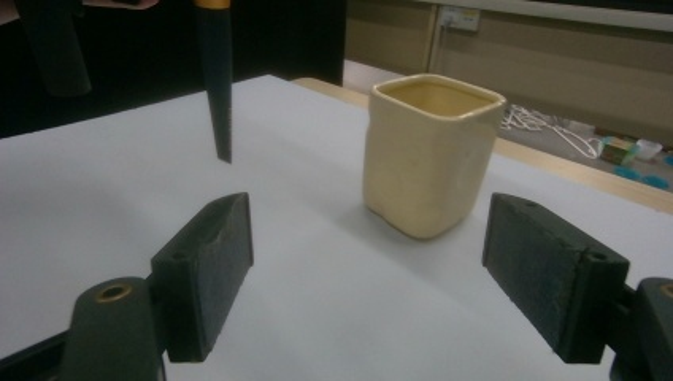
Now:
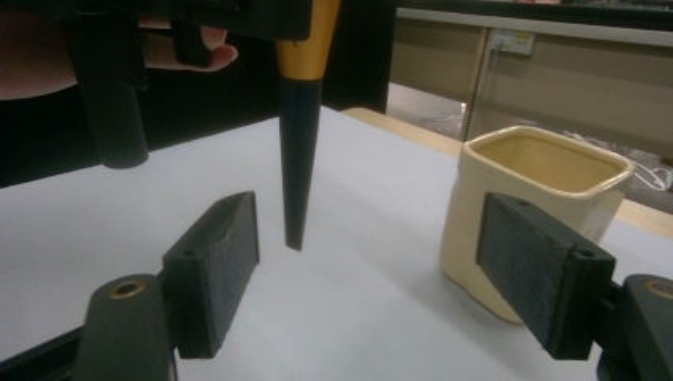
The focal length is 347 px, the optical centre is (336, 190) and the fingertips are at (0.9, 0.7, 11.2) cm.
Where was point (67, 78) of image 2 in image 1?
[9, 14]
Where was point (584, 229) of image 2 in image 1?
[464, 151]
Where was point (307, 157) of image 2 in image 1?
[226, 79]
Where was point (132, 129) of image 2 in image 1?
[74, 56]
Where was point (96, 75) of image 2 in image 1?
[35, 3]
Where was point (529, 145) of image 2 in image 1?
[433, 90]
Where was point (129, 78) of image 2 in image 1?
[66, 6]
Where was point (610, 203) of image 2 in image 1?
[486, 134]
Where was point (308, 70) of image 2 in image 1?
[212, 2]
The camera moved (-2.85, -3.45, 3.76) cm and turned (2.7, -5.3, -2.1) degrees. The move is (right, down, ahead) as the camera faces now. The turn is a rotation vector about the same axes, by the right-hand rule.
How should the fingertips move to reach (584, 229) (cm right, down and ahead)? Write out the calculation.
Match in image 1: (464, 151)
Lens distortion: small
Without the rotation = (464, 151) rotated by (-2.7, 5.3, 2.1) degrees = (502, 172)
Parallax in x = 502 - 584 = -82 px
Pixels from centre = 502 - 336 = 166 px
Depth = (focal length · move right - pixels from centre · move ahead) / parallax = (347 · (-2.85) - 166 · 3.76) / (-82) = (-988.95 - 624.16) / (-82) = -1613.11 / (-82) = 19.7 cm
Right of the camera ≈ 14.3 cm
Down from the camera ≈ 2.2 cm
Offset = (right, down, depth) - fingertips = (14.3, 2.2, 19.7) - (0.9, 0.7, 11.2) = (13.4, 1.5, 8.5) cm
Between the fingers? no
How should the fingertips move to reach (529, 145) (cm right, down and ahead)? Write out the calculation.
Match in image 1: (433, 90)
Lens distortion: small
Without the rotation = (433, 90) rotated by (-2.7, 5.3, 2.1) degrees = (471, 109)
Parallax in x = 471 - 529 = -58 px
Pixels from centre = 471 - 336 = 135 px
Depth = (focal length · move right - pixels from centre · move ahead) / parallax = (347 · (-2.85) - 135 · 3.76) / (-58) = (-988.95 - 507.6) / (-58) = -1496.55 / (-58) = 25.8 cm
Right of the camera ≈ 14.5 cm
Down from the camera ≈ -3.4 cm
Offset = (right, down, depth) - fingertips = (14.5, -3.4, 25.8) - (0.9, 0.7, 11.2) = (13.6, -4.1, 14.6) cm
Between the fingers? no
